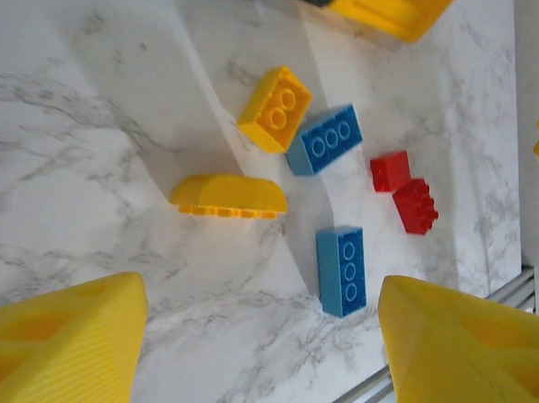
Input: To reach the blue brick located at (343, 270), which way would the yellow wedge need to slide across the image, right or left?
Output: right
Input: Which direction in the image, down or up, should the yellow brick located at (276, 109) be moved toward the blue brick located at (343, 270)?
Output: down
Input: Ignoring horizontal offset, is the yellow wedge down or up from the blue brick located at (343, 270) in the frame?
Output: up
